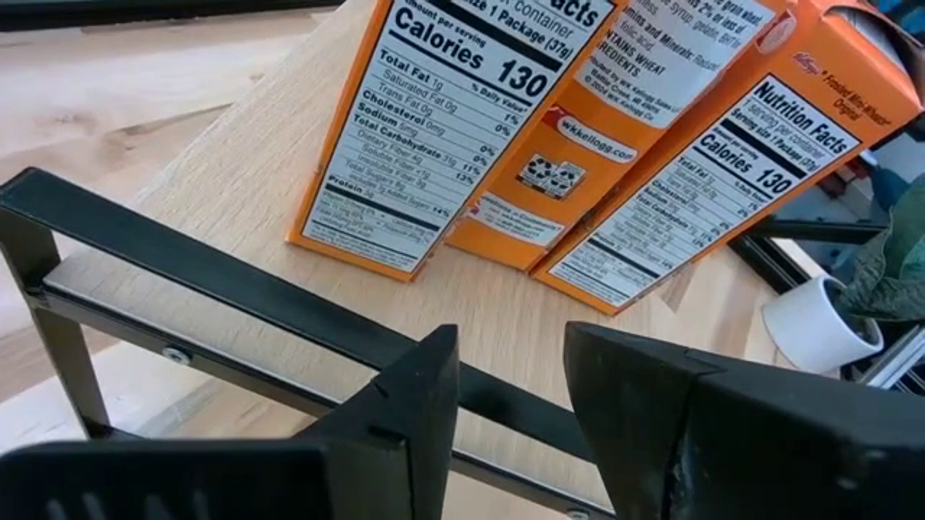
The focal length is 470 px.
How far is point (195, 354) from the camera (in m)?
0.122
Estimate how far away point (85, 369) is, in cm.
16.3
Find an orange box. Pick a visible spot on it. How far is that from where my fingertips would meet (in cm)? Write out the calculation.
Where the fingertips would meet: at (509, 346), depth ≈ 11.0 cm
Orange box: at (467, 64), depth ≈ 9.6 cm
Ahead = object depth − fingertip depth = 9.6 − 11.0 = -1.4 cm
Right of the fingertips ≈ -1.0 cm
Down from the fingertips ≈ -6.0 cm
Total distance = √(ahead² + right² + down²) = √((-1.4)² + (-1.0)² + (-6.0)²) = 6.2 cm
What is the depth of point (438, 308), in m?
0.166
